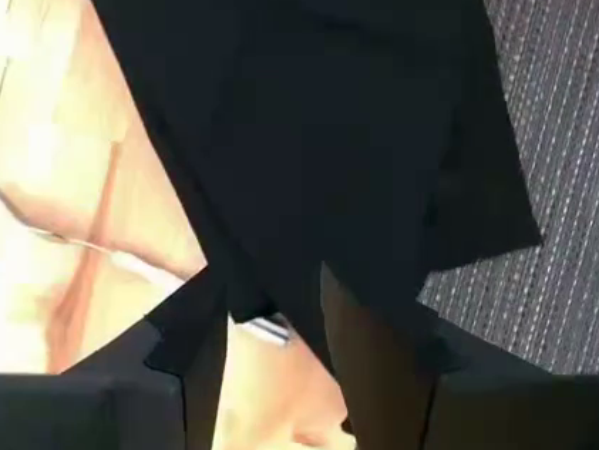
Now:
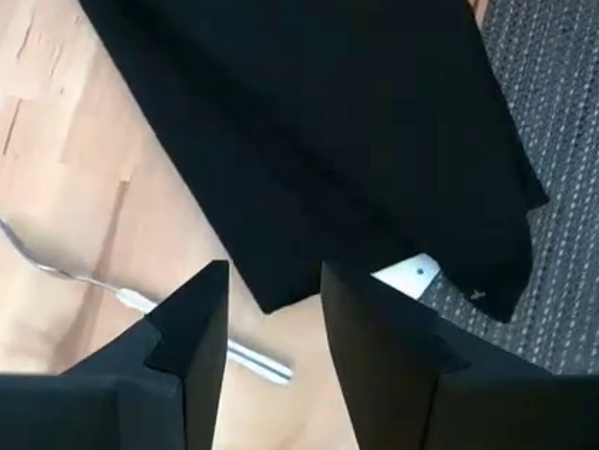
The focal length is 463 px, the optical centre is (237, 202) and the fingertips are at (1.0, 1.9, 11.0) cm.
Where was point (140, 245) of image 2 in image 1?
[134, 210]
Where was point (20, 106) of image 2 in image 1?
[8, 65]
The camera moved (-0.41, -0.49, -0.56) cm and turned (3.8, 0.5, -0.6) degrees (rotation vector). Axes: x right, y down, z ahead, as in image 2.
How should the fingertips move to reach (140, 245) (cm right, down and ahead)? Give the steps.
Match in image 1: (134, 210)
Lens distortion: small, but the parallax is too slight for a reliable depth
Depth by eye ≈ 25.5 cm
Right of the camera = (x − centre x) × depth ÷ focal length = (140 − 237) × 25.5 ÷ 463 = -5.3 cm
Down from the camera = (y − centre y) × depth ÷ focal length = (245 − 202) × 25.5 ÷ 463 = 2.4 cm
Offset = (right, down, depth) − fingertips = (-5.3, 2.4, 25.5) − (1.0, 1.9, 11.0) = (-6.3, 0.5, 14.5) cm
Between the fingers? no
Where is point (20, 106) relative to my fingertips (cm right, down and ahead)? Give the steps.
Match in image 1: (8, 65)
Lens distortion: small
Corrected for the turn = (8, 65) rotated by (-3.8, -0.5, 0.6) degrees = (8, 95)
Parallax in x = 8 − 20 = -12 px
Pixels from centre = 8 − 237 = -229 px
Depth = (focal length × move right − pixels from centre × move ahead) ÷ parallax = (463 × (-0.41) − (-229) × (-0.56)) ÷ (-12) = (-189.83 − 128.24) ÷ (-12) = -318.07 ÷ (-12) = 26.5 cm
Right of the camera = (x − centre x) × depth ÷ focal length = (20 − 237) × 26.5 ÷ 463 = -12.4 cm
Down from the camera = (y − centre y) × depth ÷ focal length = (106 − 202) × 26.5 ÷ 463 = -5.5 cm
Offset = (right, down, depth) − fingertips = (-12.4, -5.5, 26.5) − (1.0, 1.9, 11.0) = (-13.4, -7.4, 15.5) cm
Between the fingers? no
